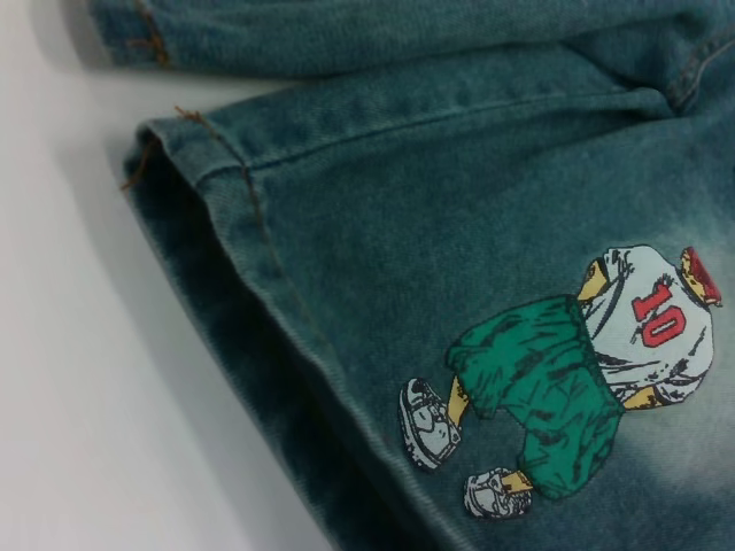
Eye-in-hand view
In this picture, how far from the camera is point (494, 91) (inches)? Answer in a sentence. Looking through the camera, point (494, 91) is about 10.2 inches away.
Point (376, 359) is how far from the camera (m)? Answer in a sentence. Point (376, 359) appears at a camera distance of 0.203 metres.
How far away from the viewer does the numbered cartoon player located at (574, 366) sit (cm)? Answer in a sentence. The z-distance from the camera to the numbered cartoon player located at (574, 366) is 24.1 centimetres.
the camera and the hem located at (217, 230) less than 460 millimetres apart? Yes
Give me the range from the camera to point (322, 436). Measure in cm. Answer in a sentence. In this image, the depth of point (322, 436) is roughly 18.8 centimetres.
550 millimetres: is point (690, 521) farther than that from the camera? No
